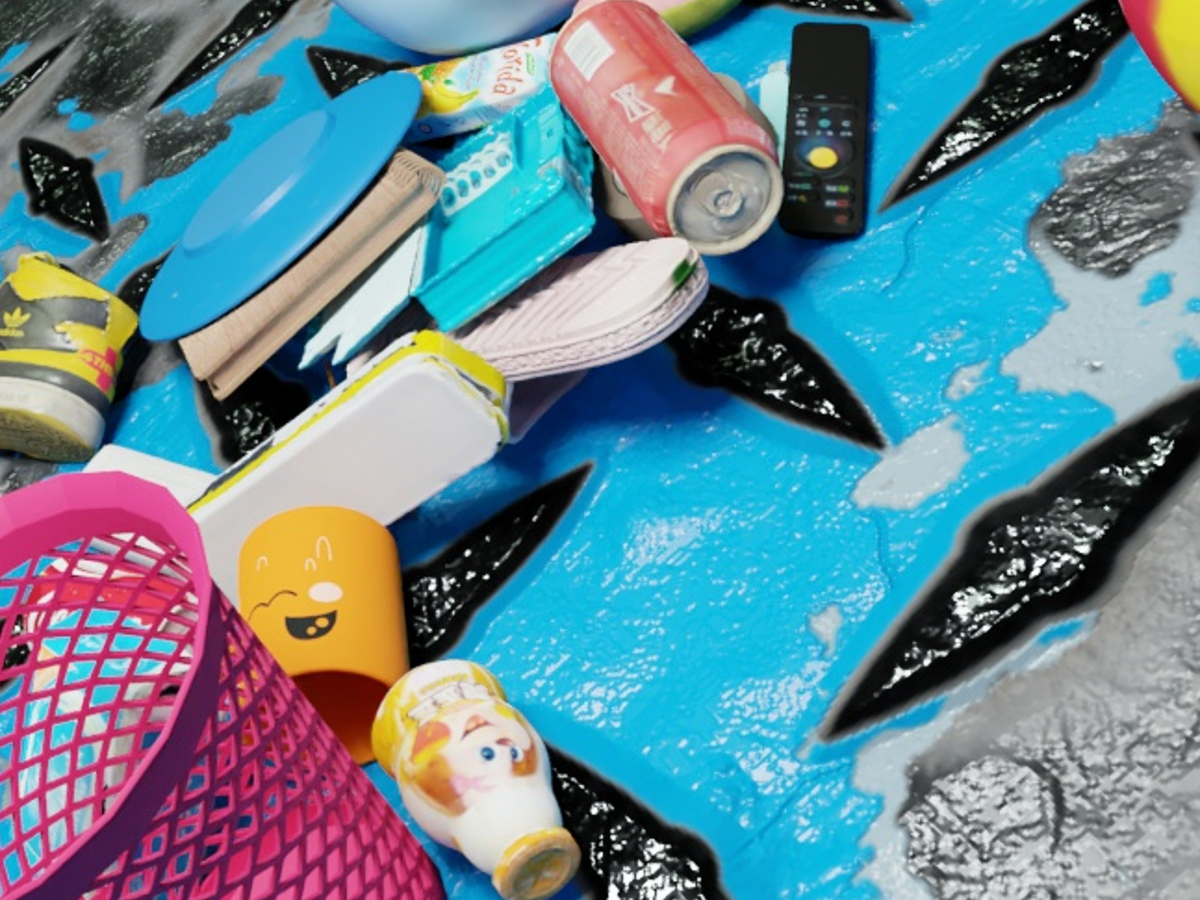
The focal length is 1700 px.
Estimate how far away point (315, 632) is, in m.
0.75
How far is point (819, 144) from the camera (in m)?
0.85
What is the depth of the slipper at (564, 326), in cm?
83.5
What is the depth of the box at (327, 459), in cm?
81.7
